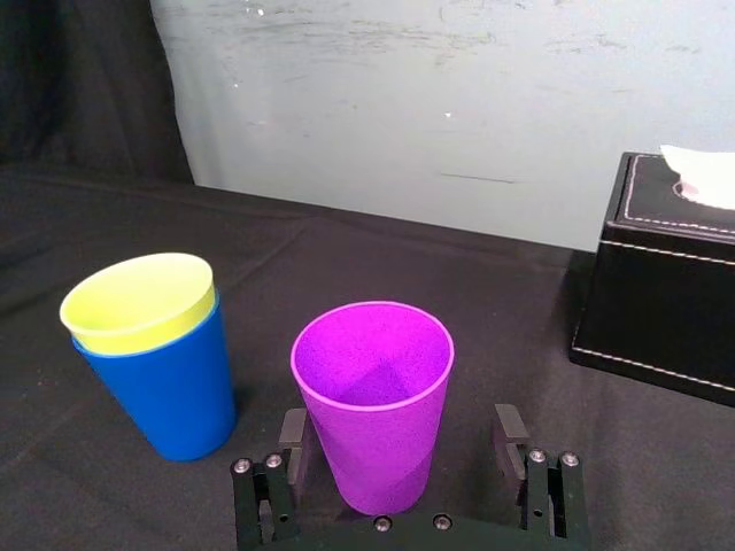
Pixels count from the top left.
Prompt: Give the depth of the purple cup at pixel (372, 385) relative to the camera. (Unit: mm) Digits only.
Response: 224

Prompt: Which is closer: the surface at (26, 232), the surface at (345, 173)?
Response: surface at (26, 232)

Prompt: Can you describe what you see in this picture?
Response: A purple cup stands between your gripper's fingers on a black cloth, with a yellow cup nested in a blue one to the left and a black tissue box to the right.

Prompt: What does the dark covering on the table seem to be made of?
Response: Black fabric

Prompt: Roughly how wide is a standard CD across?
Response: A standard CD is about 12 centimetres across.

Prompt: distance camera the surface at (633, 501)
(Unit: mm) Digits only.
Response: 204

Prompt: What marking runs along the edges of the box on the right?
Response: Light-coloured stitching

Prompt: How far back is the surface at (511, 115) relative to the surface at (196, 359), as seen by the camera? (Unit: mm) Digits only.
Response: 404

